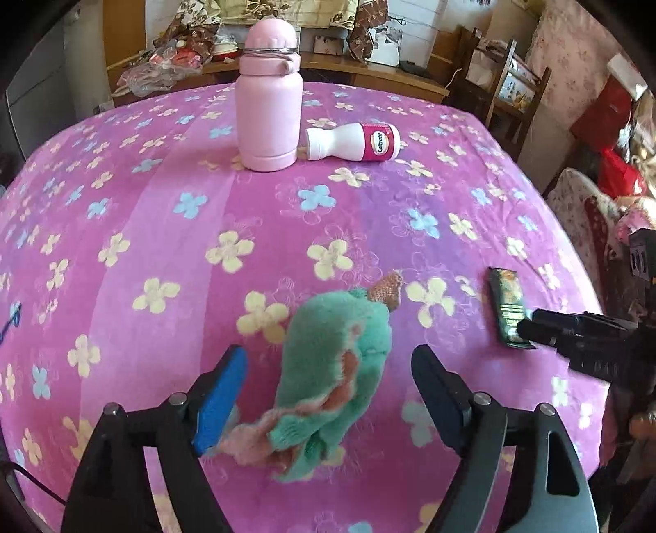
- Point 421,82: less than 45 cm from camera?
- no
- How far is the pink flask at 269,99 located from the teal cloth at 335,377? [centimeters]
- 22.9 cm
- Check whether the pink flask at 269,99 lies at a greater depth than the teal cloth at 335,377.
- yes
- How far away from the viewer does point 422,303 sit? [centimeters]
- 19.4 cm
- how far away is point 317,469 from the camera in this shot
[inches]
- 4.8 in
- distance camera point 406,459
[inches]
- 5.1 in
